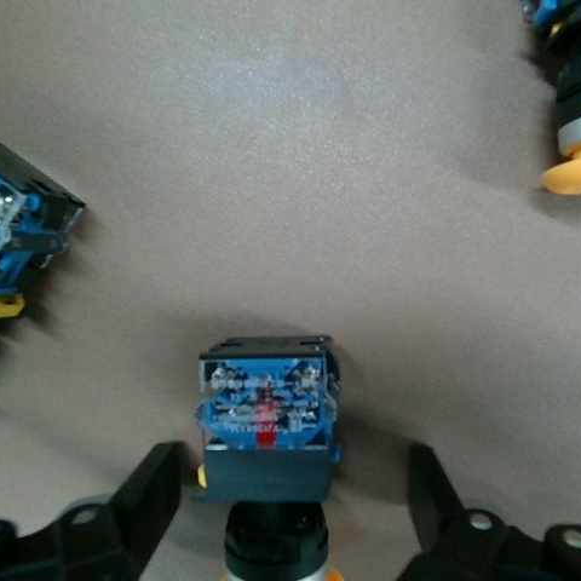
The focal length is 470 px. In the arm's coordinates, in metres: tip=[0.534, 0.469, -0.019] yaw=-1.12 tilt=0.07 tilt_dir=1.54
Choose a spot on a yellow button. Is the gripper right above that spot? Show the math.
Yellow button: at (266, 424)
Where the gripper would land: (296, 462)
Offset right in the image ≈ -0.001 m
Offset up in the image ≈ 0.030 m
Image right, in the arm's axes = (cos(yaw), sin(yaw)) = (cos(-1.12), sin(-1.12)) = (0.436, -0.900)
Image up, in the arm's axes = (-sin(yaw), cos(yaw)) = (0.900, 0.436)
Move = offset right · image right + offset up · image up = -0.001 · (0.436, -0.900) + 0.030 · (0.900, 0.436) = (0.027, 0.014) m
Goal = tip + move = (0.534, 0.469) + (0.027, 0.014) = (0.561, 0.483) m
Distance to move = √(0.027² + 0.014²) = 0.030 m
Lined up (within 0.02 m)? 0.030 ≥ 0.02, so no
